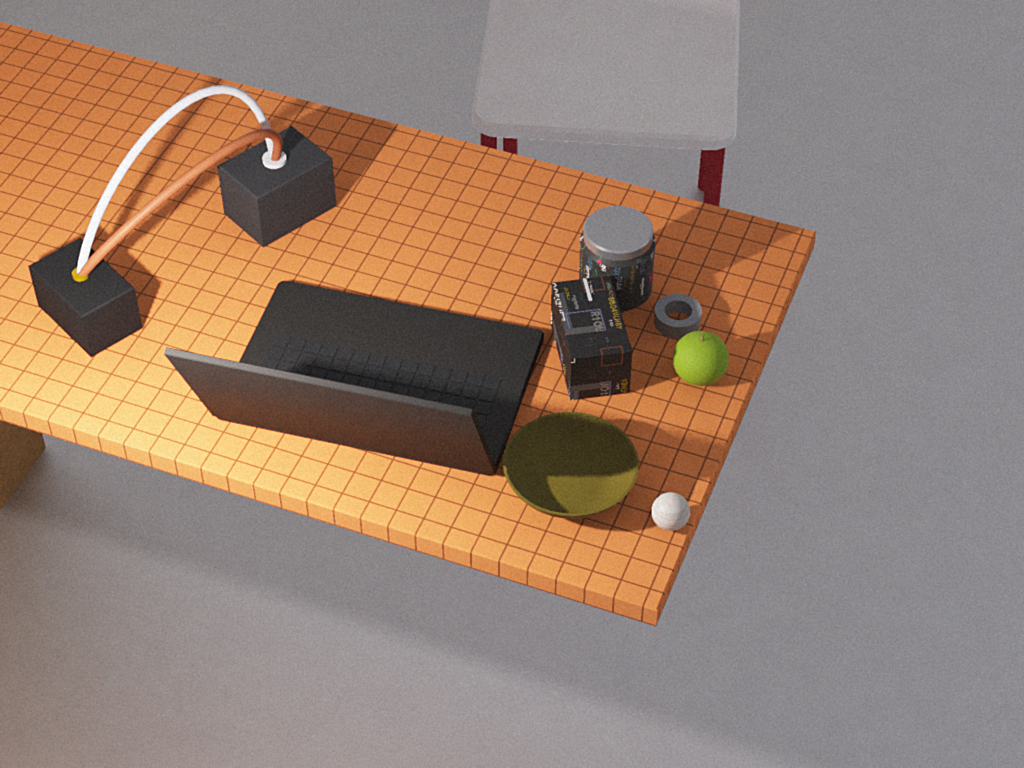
Find the depth of point (x=1011, y=31). Give it in meters.
around 4.16 m

Find the depth of point (x=33, y=696). Give it in meters.
around 3.03 m

Find the depth of the laptop at pixel (x=377, y=360). Give it in meters.
around 2.20 m

Find the depth of the ball at pixel (x=670, y=511). Give it in meters.
around 2.03 m

Find the depth of point (x=905, y=521). Give it in meters.
around 3.26 m

